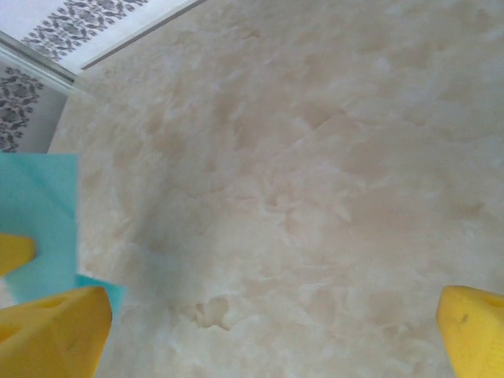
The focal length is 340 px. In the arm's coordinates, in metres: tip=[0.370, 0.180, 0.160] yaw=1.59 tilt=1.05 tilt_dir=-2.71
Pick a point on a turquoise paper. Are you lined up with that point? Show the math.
Turquoise paper: at (38, 209)
Going straight down, the gripper lands at: (414, 324)
Gap right in the image ≈ -0.215 m
Gap up in the image ≈ 0.081 m
Image right, in the arm's axes = (cos(yaw), sin(yaw)) = (cos(1.59), sin(1.59)) = (-0.019, 1.000)
Image up, in the arm's axes = (-sin(yaw), cos(yaw)) = (-1.000, -0.019)
Move = gap right · image right + gap up · image up = -0.215 · (-0.019, 1.000) + 0.081 · (-1.000, -0.019) = (-0.077, -0.217) m
New position = tip + move = (0.370, 0.180) + (-0.077, -0.217) = (0.293, -0.037) m
Length of the move = √((-0.077)² + (-0.217)²) = 0.230 m
Lined up (within 0.02 m)? 0.230 ≥ 0.02, so no
